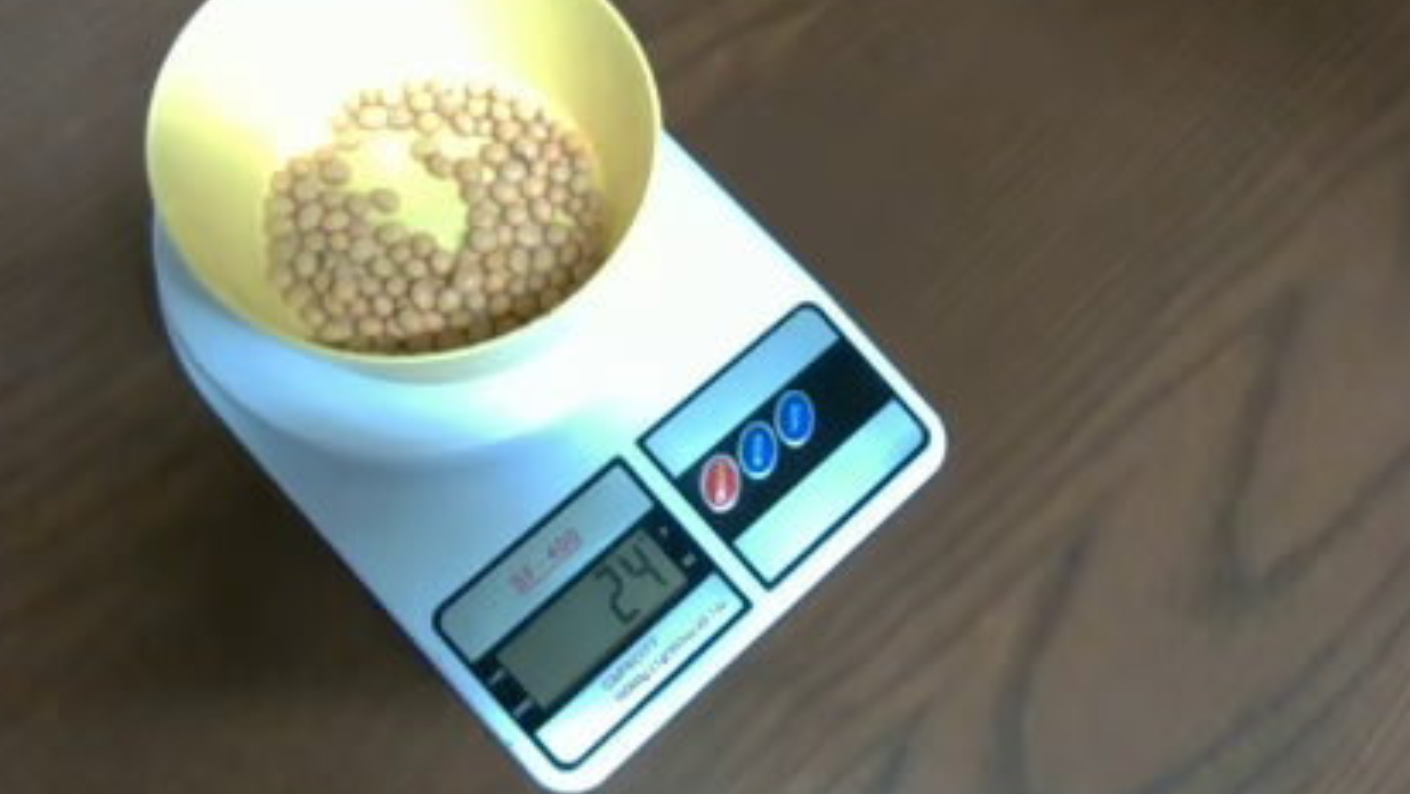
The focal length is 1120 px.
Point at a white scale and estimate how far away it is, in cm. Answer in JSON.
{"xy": [590, 508], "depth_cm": 30.2}
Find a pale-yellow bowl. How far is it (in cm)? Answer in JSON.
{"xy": [391, 1], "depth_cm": 28.8}
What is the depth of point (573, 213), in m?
0.303
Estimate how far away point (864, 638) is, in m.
0.321
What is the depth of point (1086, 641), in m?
0.326
